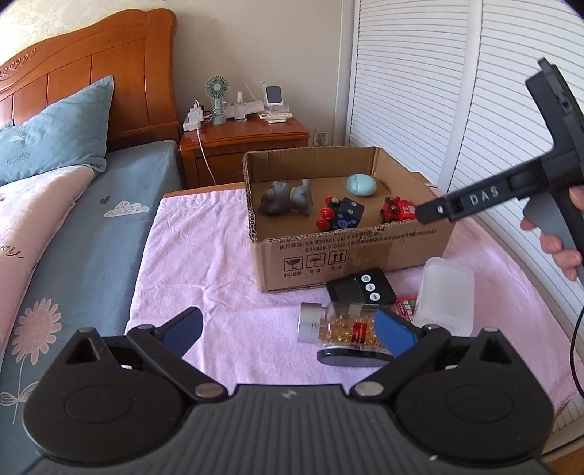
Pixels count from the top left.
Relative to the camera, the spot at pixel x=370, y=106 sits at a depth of 107.5cm.
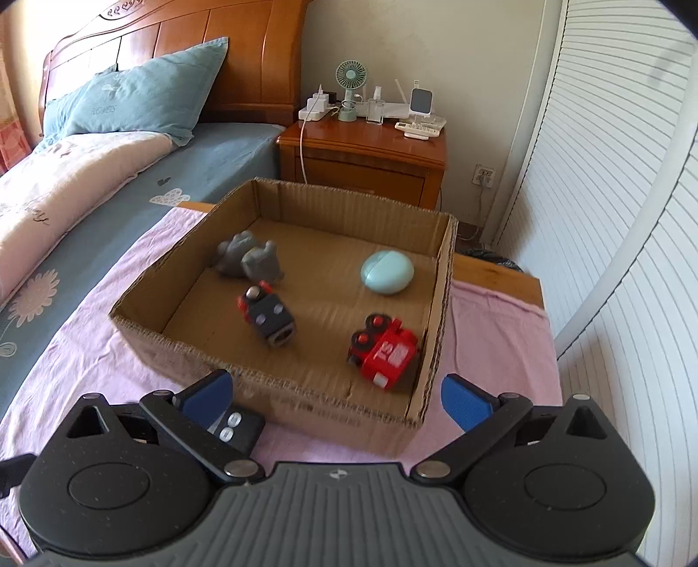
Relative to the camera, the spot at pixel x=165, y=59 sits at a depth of 75.7cm.
